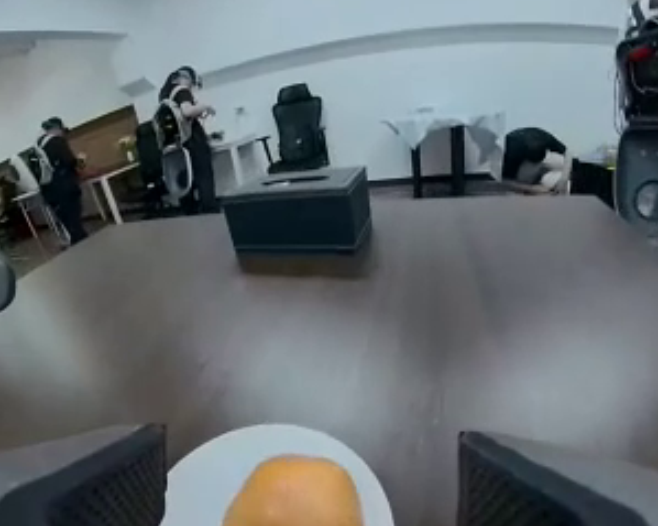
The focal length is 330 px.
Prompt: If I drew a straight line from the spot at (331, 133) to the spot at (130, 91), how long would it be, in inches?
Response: 93.9 in

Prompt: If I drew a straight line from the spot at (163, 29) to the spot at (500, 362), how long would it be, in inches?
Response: 164.2 in

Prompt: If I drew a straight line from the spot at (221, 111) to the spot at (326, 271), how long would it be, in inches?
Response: 138.6 in

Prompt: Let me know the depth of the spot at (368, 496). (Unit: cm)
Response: 16.3 cm

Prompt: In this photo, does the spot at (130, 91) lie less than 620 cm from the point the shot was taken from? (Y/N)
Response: Y

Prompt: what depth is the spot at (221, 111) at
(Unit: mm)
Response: 3312 mm

